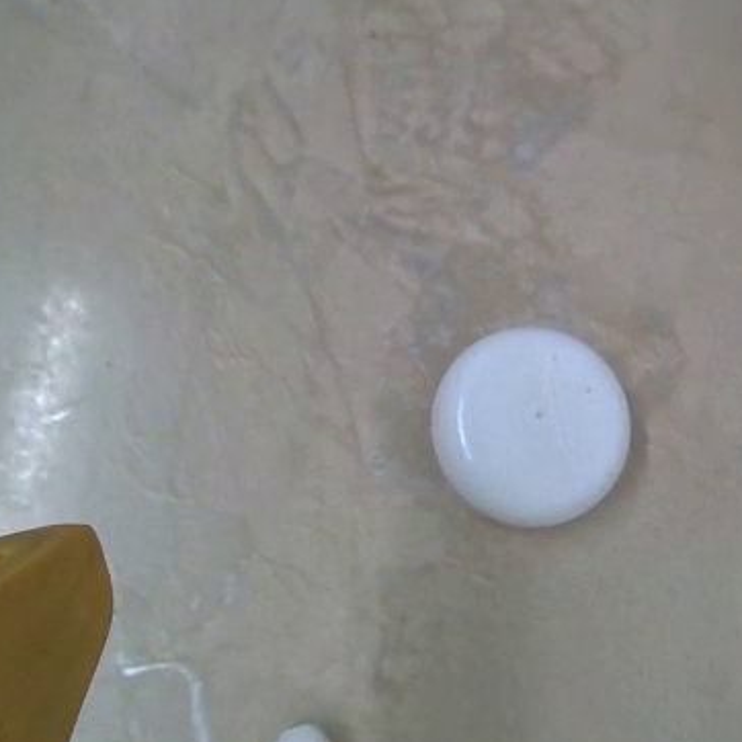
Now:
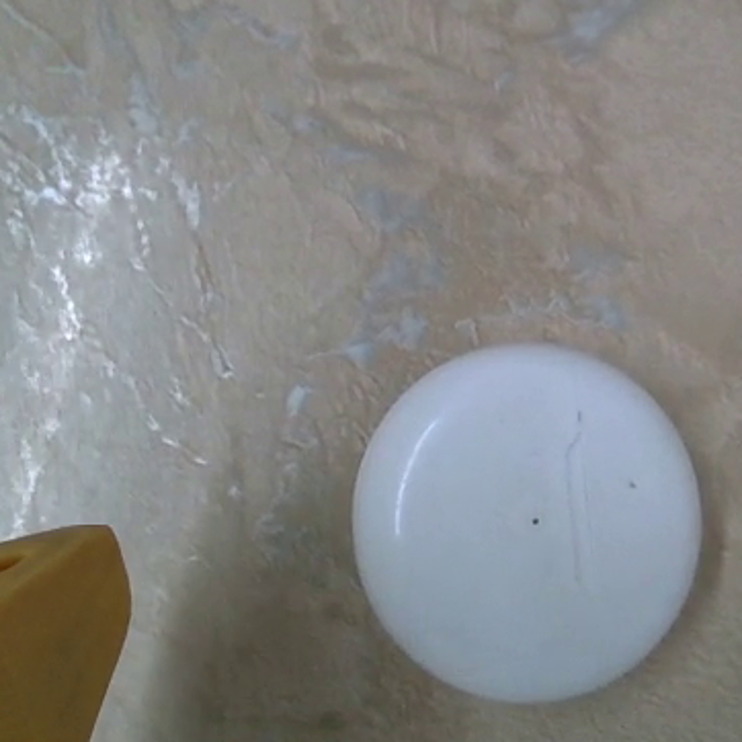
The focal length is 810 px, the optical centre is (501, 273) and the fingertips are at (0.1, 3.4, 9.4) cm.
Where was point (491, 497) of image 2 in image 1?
[512, 405]
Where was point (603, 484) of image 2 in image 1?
[572, 392]
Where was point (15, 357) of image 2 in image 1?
[208, 376]
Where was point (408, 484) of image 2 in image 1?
[464, 406]
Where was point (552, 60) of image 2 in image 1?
[507, 173]
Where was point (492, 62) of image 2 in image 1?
[472, 177]
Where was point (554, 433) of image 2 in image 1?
[542, 367]
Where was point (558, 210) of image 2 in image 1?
[523, 258]
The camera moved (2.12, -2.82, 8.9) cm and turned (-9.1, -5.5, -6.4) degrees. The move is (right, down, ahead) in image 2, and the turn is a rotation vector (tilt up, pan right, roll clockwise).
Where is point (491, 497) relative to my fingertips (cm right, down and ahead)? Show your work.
Match in image 1: (512, 405)
Lens distortion: small
Without the rotation = (512, 405) rotated by (9.1, 5.5, 6.4) degrees = (582, 280)
Disparity in y = 280 - 497 = -217 px
Pixels from centre = 280 - 273 = 7 px
Depth = (focal length * move down - pixels from centre * move ahead) / disparity = (810 * (-2.82) - 7 * 8.9) / (-217) = (-2284.2 - 62.3) / (-217) = -2346.5 / (-217) = 10.8 cm
Right of the camera = (x - centre x) * depth / focal length = (491 - 501) * 10.8 / 810 = -0.1 cm
Down from the camera = (y - centre y) * depth / focal length = (497 - 273) * 10.8 / 810 = 3.0 cm
Offset = (right, down, depth) - fingertips = (-0.1, 3.0, 10.8) - (0.1, 3.4, 9.4) = (-0.2, -0.4, 1.4) cm
Between the fingers? maybe
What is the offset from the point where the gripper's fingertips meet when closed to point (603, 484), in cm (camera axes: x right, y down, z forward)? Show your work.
Match in image 1: (572, 392)
Lens distortion: small
Without the rotation = (572, 392) rotated by (9.1, 5.5, 6.4) degrees = (643, 275)
Disparity in y = 275 - 484 = -209 px
Pixels from centre = 275 - 273 = 2 px
Depth = (focal length * move down - pixels from centre * move ahead) / disparity = (810 * (-2.82) - 2 * 8.9) / (-209) = (-2284.2 - 17.8) / (-209) = -2302 / (-209) = 11.0 cm
Right of the camera = (x - centre x) * depth / focal length = (603 - 501) * 11.0 / 810 = 1.4 cm
Down from the camera = (y - centre y) * depth / focal length = (484 - 273) * 11.0 / 810 = 2.9 cm
Offset = (right, down, depth) - fingertips = (1.4, 2.9, 11.0) - (0.1, 3.4, 9.4) = (1.3, -0.5, 1.6) cm
Between the fingers? no
